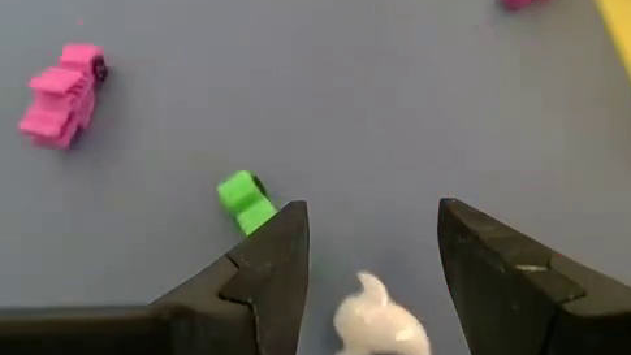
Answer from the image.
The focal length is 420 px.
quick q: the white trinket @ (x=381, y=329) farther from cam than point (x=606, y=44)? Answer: Nope
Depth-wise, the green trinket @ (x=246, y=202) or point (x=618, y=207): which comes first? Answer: The green trinket @ (x=246, y=202), I think.
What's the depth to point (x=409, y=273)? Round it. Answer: About 13 cm from the camera.
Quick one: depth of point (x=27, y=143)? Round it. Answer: 13 cm, roughly.
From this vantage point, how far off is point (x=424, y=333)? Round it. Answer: It's roughly 12 cm from the lens.
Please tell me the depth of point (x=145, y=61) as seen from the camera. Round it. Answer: The depth is 14 cm.
